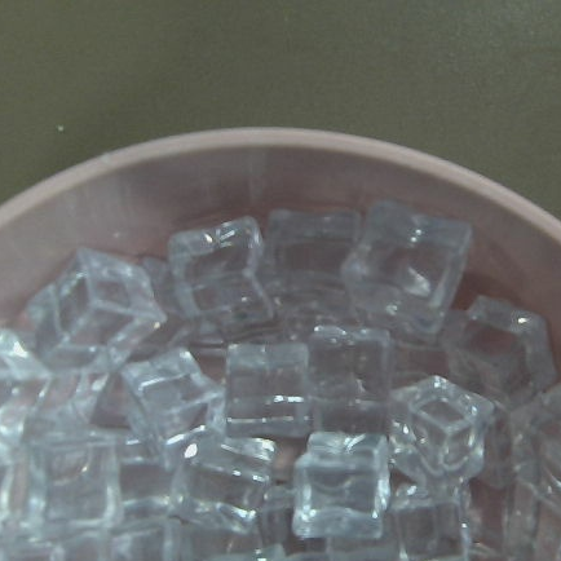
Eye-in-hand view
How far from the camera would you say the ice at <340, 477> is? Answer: Somewhere near 16.2 centimeters.
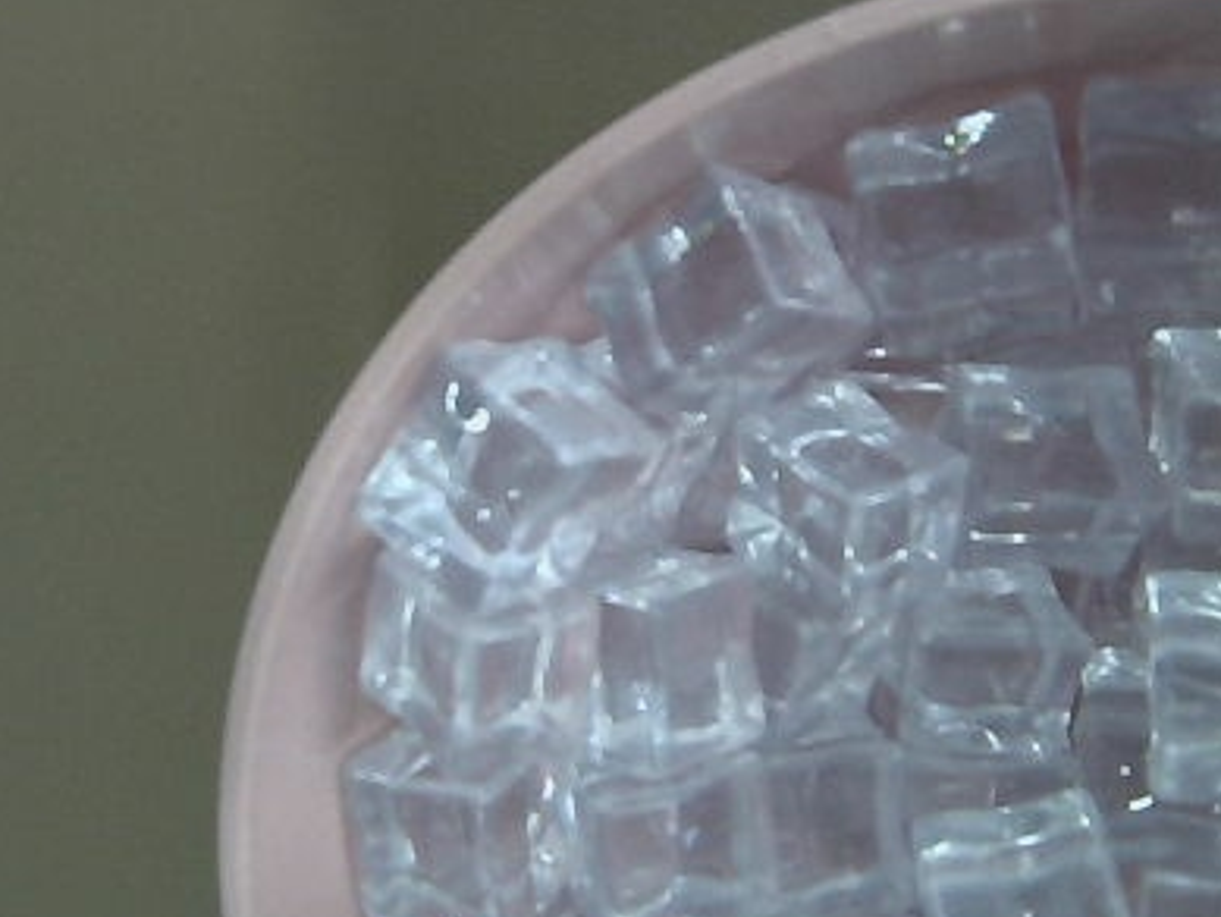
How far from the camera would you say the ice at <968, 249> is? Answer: Somewhere near 17.1 centimeters.
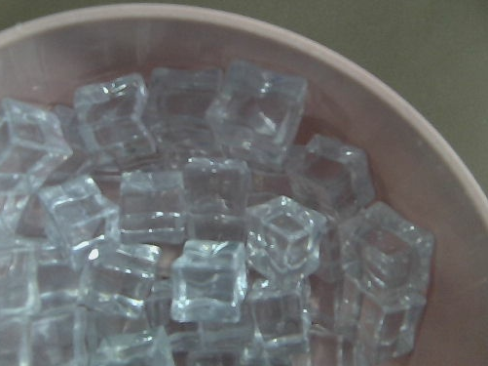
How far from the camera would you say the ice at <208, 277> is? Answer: Somewhere near 15.8 centimeters.
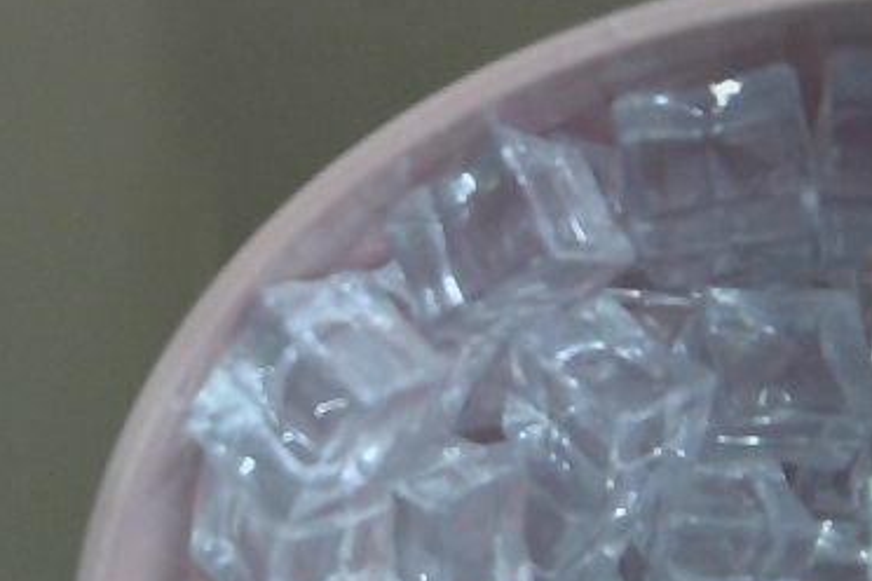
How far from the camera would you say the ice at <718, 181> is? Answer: Somewhere near 14.8 centimeters.
